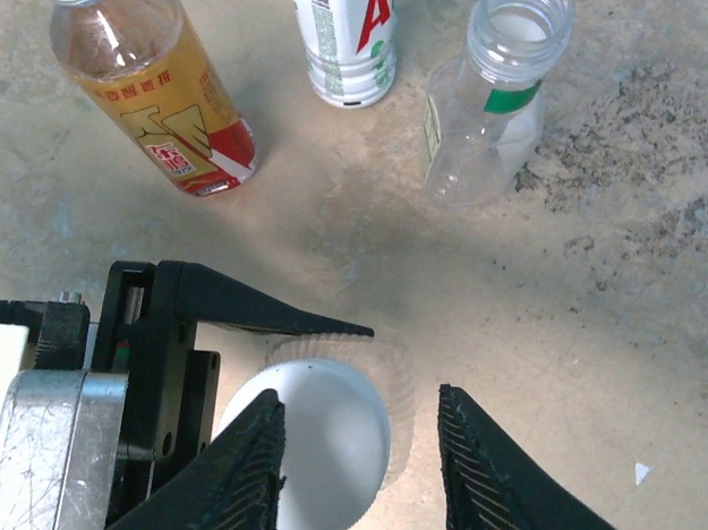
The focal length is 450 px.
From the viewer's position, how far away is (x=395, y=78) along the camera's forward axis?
1.142 ft

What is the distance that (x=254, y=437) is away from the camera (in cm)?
7.3

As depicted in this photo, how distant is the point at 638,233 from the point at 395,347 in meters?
0.190

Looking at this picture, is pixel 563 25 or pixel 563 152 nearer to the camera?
pixel 563 25

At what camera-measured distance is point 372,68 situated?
300 millimetres

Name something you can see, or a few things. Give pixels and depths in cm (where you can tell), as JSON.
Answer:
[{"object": "amber bottle", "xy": [163, 94], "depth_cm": 22.0}, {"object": "small clear uncapped bottle", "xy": [492, 100]}, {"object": "white-labelled bottle", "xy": [347, 43], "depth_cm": 26.8}]

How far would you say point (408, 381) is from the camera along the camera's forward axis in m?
0.298

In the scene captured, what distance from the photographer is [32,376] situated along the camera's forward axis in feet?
0.319

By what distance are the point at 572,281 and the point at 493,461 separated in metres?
0.277

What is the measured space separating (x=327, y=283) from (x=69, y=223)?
8.09 inches

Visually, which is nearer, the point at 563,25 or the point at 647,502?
the point at 563,25

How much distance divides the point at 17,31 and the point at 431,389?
0.451 metres

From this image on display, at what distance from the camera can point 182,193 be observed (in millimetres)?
337

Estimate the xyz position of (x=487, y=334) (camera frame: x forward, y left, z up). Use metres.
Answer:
(0.302, -0.091, -0.047)

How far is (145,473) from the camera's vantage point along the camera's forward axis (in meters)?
0.156

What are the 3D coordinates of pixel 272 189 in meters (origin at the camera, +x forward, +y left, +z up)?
(0.334, 0.061, 0.057)

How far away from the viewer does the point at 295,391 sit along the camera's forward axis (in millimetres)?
107

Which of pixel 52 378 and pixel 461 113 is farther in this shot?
pixel 461 113
